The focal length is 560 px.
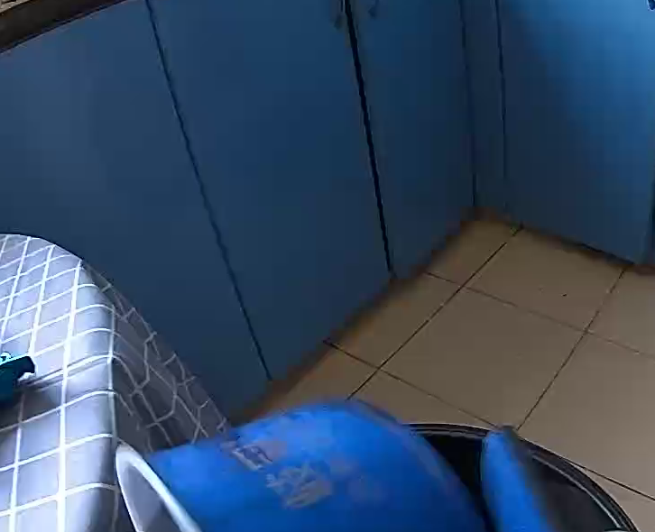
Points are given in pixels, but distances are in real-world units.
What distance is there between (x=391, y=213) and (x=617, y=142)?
49.4 cm

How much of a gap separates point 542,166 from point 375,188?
0.407 meters

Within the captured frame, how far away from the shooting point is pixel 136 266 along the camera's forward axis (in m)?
0.740

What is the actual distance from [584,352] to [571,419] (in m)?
0.172

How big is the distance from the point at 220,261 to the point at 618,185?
0.815 meters

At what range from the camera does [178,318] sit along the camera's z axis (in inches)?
32.14

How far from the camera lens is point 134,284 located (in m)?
0.746

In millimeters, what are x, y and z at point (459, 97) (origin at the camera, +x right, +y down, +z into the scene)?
(290, -380, 1179)

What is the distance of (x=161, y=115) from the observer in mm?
699

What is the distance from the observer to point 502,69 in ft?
3.639

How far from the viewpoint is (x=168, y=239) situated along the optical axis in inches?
30.16

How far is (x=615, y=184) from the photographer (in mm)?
1050

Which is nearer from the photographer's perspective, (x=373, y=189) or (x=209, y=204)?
(x=209, y=204)

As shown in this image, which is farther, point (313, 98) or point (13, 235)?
point (313, 98)

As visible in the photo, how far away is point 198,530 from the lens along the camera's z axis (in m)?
0.084

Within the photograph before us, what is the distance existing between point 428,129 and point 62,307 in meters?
0.958

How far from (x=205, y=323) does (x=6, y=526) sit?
0.676 meters

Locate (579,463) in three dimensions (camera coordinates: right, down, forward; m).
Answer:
(0.404, 0.316, 0.789)

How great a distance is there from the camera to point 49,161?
1.977 ft

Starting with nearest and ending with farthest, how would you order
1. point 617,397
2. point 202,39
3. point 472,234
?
point 202,39 < point 617,397 < point 472,234

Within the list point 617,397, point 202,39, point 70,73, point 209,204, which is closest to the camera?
point 70,73

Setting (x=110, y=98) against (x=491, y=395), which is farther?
(x=491, y=395)

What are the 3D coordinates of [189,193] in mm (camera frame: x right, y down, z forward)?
(-196, -104, 771)
